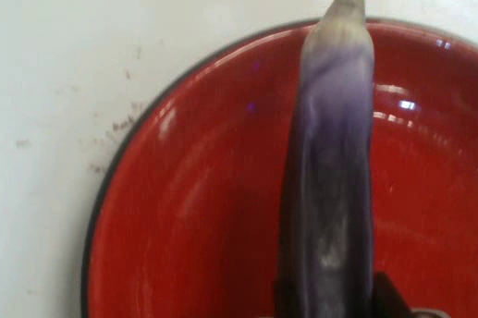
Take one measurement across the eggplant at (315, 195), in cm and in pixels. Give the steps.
Actual size ≈ 2.8 cm
Endpoints: (281, 197), (370, 193)
Size in the image = √((370 − 281)² + (197 − 193)²) = 89 px
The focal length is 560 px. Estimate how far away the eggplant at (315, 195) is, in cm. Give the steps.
Distance = focal length × actual size ÷ size in the image = 560 × 2.8 ÷ 89 = 17.6 cm
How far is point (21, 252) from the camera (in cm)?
25.3
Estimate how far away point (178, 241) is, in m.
0.256
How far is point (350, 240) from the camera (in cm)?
17.3
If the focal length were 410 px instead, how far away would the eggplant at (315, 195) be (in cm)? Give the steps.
Distance = focal length × actual size ÷ size in the image = 410 × 2.8 ÷ 89 = 12.9 cm
